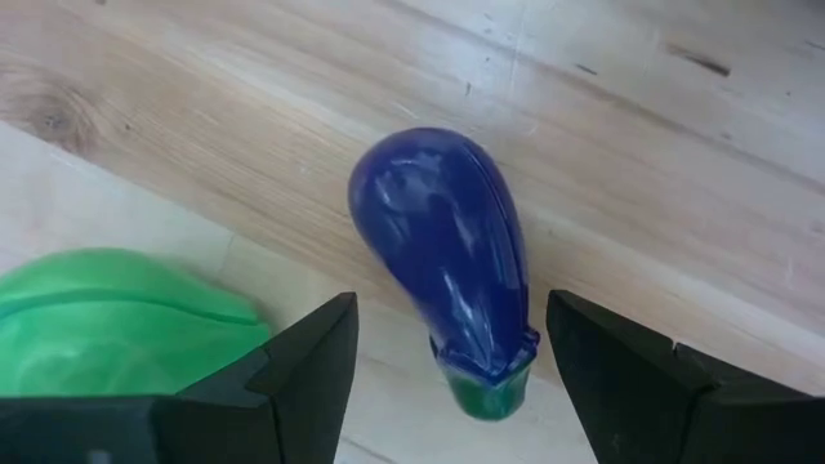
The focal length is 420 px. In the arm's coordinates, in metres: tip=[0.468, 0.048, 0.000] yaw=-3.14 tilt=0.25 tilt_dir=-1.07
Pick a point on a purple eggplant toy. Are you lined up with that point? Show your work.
Purple eggplant toy: pixel (431, 201)
Spot straight below the gripper: (454, 305)
Offset right in the picture ≈ -0.005 m
Offset up in the picture ≈ 0.028 m
Picture right, in the arm's axes = (cos(yaw), sin(yaw)) = (cos(-3.14), sin(-3.14)) = (-1.000, -0.002)
Picture up, in the arm's axes = (-sin(yaw), cos(yaw)) = (0.002, -1.000)
Move = offset right × picture right + offset up × picture up = -0.005 × (-1.000, -0.002) + 0.028 × (0.002, -1.000) = (0.005, -0.028) m
Goal = tip + move = (0.468, 0.048) + (0.005, -0.028) = (0.473, 0.020) m
Length of the move = √(0.005² + (-0.028)²) = 0.028 m
Lined up (within 0.02 m)? 0.028 ≥ 0.02, so no
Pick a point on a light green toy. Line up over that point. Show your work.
Light green toy: pixel (119, 328)
Spot straight below the gripper: (454, 305)
Offset right in the picture ≈ -0.070 m
Offset up in the picture ≈ 0.001 m
Picture right, in the arm's axes = (cos(yaw), sin(yaw)) = (cos(-3.14), sin(-3.14)) = (-1.000, -0.002)
Picture up, in the arm's axes = (-sin(yaw), cos(yaw)) = (0.002, -1.000)
Move = offset right × picture right + offset up × picture up = -0.070 × (-1.000, -0.002) + 0.001 × (0.002, -1.000) = (0.070, -0.001) m
Goal = tip + move = (0.468, 0.048) + (0.070, -0.001) = (0.538, 0.047) m
Length of the move = √(0.070² + (-0.001)²) = 0.070 m
Already lined up (within 0.02 m)? 0.070 ≥ 0.02, so no
